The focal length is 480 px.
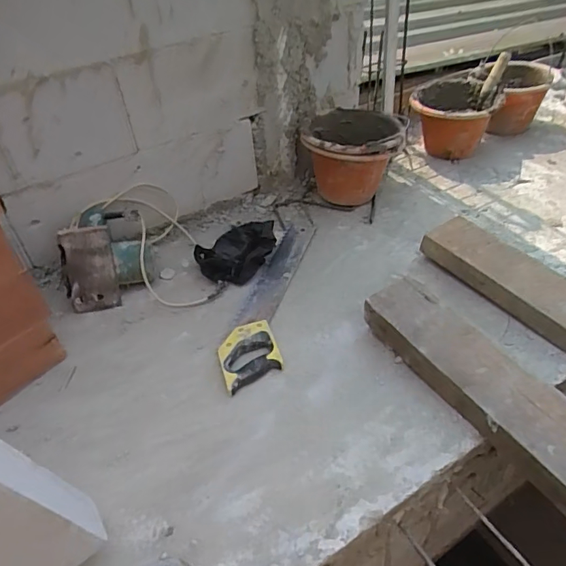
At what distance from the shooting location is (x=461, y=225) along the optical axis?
1.040 m

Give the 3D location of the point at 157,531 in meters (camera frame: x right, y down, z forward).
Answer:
(-0.181, 0.356, 0.690)

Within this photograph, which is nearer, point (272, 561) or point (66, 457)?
point (272, 561)

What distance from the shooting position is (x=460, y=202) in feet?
4.154

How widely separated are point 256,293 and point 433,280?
0.385 meters

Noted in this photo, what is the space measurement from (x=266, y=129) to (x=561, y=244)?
75.8 centimetres

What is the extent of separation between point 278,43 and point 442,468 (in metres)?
0.967

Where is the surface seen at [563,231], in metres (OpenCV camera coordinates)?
(0.659, -0.122, 1.128)

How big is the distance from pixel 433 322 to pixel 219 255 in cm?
51.6

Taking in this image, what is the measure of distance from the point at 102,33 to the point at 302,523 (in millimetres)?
962

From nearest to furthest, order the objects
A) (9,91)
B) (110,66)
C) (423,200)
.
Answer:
(9,91), (110,66), (423,200)

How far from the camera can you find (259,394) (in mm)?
843

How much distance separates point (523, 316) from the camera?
0.905 meters

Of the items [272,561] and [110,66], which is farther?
[110,66]

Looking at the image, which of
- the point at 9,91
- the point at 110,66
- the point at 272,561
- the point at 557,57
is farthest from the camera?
the point at 557,57

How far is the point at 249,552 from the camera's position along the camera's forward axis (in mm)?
657

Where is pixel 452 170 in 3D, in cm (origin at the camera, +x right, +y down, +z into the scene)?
(48.9, -32.3, 138.7)

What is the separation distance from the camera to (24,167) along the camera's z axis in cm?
98.5

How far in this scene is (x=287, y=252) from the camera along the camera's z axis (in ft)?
3.694

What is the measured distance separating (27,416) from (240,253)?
539mm

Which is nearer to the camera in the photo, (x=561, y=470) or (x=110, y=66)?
(x=561, y=470)

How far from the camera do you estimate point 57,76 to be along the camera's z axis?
0.963 meters

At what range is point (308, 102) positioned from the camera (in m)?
1.257
